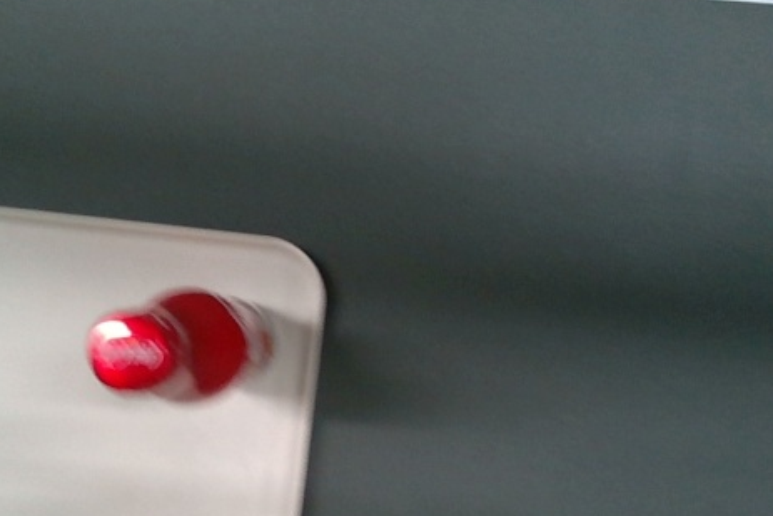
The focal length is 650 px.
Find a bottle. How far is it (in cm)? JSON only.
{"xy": [182, 348], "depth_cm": 22.6}
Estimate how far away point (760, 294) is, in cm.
38.9
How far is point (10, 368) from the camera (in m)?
0.393
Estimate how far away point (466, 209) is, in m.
0.393
